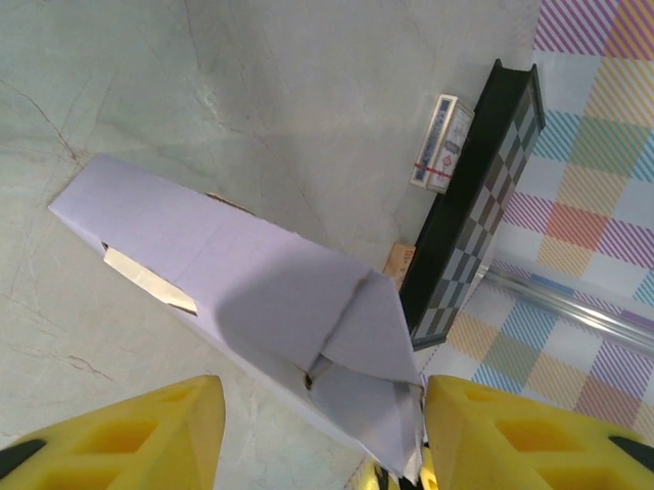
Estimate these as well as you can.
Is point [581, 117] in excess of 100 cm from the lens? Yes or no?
No
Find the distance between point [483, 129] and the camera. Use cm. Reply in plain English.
Along the camera's viewing axis, point [483, 129] is 45.4 cm out.
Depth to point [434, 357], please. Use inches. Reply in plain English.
From where the picture was taken, point [434, 357] is about 33.6 in away.
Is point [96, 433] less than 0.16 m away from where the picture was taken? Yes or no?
Yes
